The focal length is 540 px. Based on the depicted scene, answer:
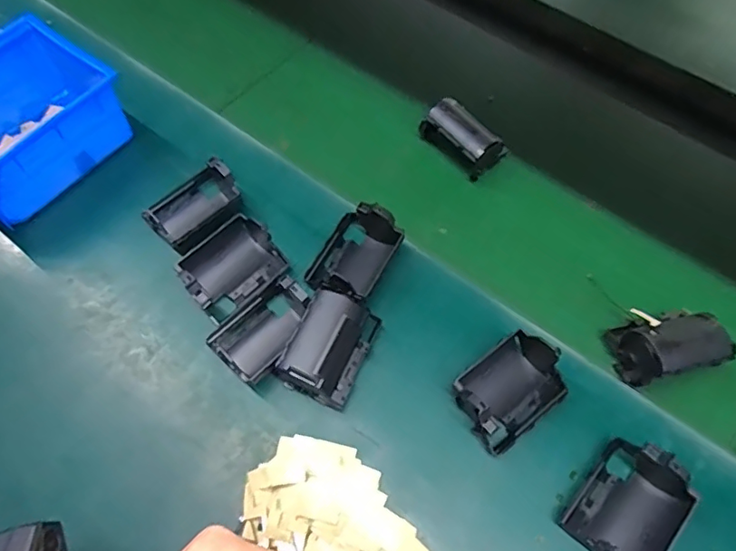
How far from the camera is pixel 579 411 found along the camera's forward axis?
36.8 centimetres

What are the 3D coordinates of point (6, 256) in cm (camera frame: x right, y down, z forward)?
(-28.1, -1.4, 42.1)

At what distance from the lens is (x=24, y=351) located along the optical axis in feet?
1.274

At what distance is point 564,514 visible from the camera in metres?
0.341

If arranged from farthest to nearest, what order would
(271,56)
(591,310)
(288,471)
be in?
(271,56)
(591,310)
(288,471)

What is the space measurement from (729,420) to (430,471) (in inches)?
8.85

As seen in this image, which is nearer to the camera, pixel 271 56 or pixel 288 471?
pixel 288 471

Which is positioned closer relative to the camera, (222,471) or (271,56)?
(222,471)

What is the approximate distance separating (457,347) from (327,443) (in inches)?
4.43

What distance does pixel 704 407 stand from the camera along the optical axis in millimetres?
397

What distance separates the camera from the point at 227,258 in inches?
16.07

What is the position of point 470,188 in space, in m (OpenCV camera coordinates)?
(0.092, -0.078, 0.483)

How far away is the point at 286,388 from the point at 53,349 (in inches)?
6.76

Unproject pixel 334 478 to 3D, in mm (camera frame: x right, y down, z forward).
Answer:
(-21, 127, 338)

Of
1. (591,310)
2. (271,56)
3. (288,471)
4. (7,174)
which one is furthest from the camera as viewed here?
(271,56)

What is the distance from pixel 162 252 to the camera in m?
0.423

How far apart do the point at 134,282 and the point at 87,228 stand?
0.074 metres

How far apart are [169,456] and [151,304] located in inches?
4.46

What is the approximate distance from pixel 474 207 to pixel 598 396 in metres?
0.187

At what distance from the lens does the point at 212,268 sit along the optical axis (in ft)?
1.324

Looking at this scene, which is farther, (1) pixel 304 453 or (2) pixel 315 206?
(2) pixel 315 206

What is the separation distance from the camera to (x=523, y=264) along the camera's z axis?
45.3cm

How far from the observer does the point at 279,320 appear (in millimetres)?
393
